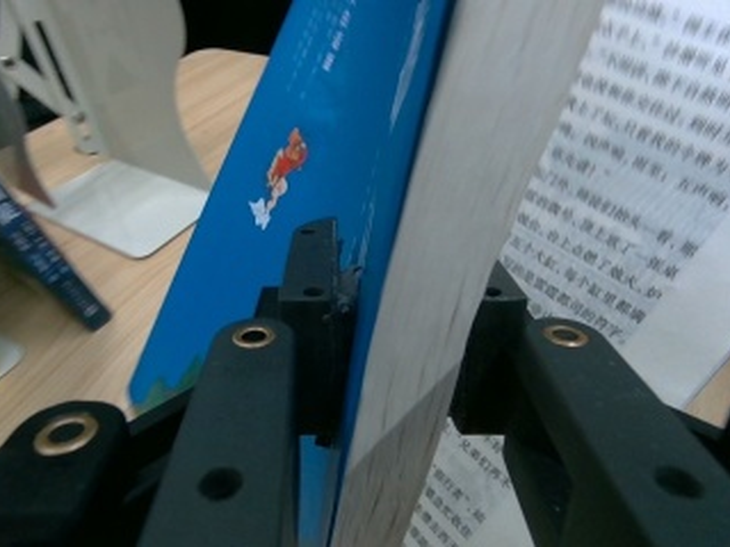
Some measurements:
Which is nearer to the camera, would you say: the surface at (71, 213) or the surface at (226, 137)? Format: JSON

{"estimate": "surface at (71, 213)"}

Find the distance between the surface at (12, 135) and the surface at (71, 213). I need it in centimeters. Format: JSON

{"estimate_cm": 7.2}

Estimate how far from the lens the surface at (407, 393) is. I need it in centimeters. Format: JSON

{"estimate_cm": 7.5}

